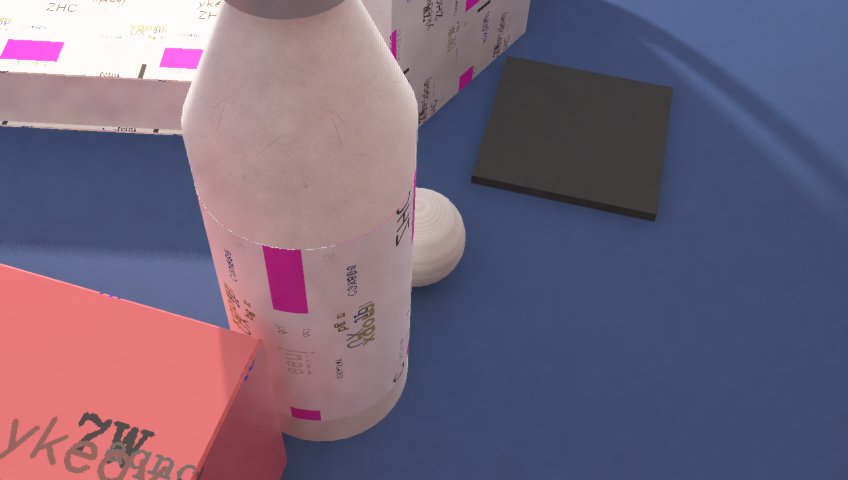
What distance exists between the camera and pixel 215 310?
325 millimetres

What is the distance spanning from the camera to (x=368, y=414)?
29.2 centimetres

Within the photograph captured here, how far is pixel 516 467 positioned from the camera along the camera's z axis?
0.293 meters

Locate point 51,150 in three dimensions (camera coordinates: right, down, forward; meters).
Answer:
(-0.149, -0.036, 0.368)

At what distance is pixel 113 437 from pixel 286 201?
7.0cm

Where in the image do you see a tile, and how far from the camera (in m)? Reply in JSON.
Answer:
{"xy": [576, 138], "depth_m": 0.376}

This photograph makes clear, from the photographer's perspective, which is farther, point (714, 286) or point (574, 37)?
point (574, 37)

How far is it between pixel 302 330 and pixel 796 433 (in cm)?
17.1

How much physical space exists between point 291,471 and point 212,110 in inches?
5.38

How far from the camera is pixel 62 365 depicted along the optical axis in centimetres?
22.5

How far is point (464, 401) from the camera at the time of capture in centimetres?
30.7

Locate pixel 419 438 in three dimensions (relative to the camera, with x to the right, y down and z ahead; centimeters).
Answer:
(-0.1, 6.4, 29.8)

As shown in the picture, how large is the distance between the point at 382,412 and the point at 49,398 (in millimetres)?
111

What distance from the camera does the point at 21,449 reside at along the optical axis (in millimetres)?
211

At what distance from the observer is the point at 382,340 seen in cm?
26.2

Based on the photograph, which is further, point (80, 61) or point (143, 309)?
point (80, 61)

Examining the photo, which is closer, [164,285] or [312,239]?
[312,239]

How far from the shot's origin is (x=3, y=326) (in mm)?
231
